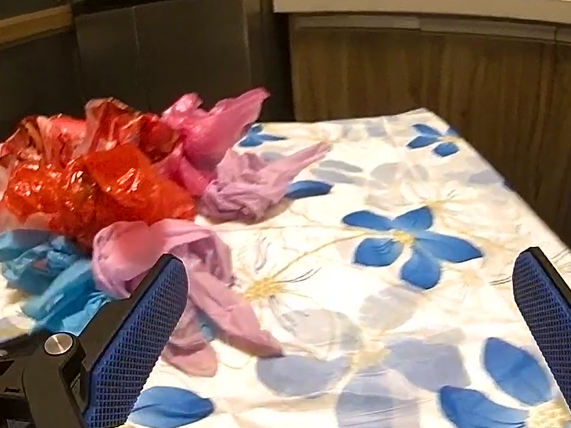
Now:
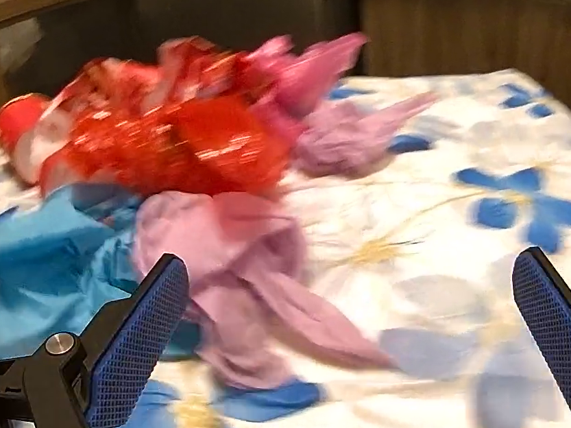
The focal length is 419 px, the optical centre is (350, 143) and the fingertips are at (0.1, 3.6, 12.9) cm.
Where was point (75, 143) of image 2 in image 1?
[13, 189]
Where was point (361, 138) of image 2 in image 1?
[258, 187]
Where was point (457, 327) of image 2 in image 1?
[329, 353]
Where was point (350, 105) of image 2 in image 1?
[253, 155]
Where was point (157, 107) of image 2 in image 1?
[81, 160]
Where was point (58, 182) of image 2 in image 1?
[0, 228]
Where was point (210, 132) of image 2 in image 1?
[117, 190]
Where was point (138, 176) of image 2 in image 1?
[64, 225]
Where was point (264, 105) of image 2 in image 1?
[175, 158]
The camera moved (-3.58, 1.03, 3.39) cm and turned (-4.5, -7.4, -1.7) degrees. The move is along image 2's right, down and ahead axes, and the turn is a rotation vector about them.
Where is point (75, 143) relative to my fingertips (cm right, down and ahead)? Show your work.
Same point in image 1: (13, 189)
Lens distortion: too large to triangulate
Depth by eye ~ 19.7 cm
Right of the camera ~ -15.3 cm
Down from the camera ~ 0.0 cm
Offset = (right, down, depth) - fingertips = (-15.3, 0.0, 19.7) - (0.1, 3.6, 12.9) = (-15.4, -3.6, 6.8) cm
Between the fingers? no
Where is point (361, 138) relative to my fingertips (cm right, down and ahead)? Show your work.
Same point in image 1: (258, 187)
Lens distortion: small
With the camera's turn undone = (258, 187) rotated by (4.5, 7.4, 1.7) degrees = (313, 151)
Parallax in x = 313 - 361 = -48 px
Pixels from centre = 313 - 350 = -37 px
Depth = (focal length * move right - pixels from centre * move ahead) / parallax = (419 * (-3.58) - (-37) * 3.39) / (-48) = (-1500.02 - (-125.43)) / (-48) = -1374.59 / (-48) = 28.6 cm
Right of the camera = (x - centre x) * depth / focal length = (361 - 350) * 28.6 / 419 = 0.8 cm
Down from the camera = (y - centre y) * depth / focal length = (138 - 143) * 28.6 / 419 = -0.3 cm
Offset = (right, down, depth) - fingertips = (0.8, -0.3, 28.6) - (0.1, 3.6, 12.9) = (0.7, -3.9, 15.7) cm
Between the fingers? no
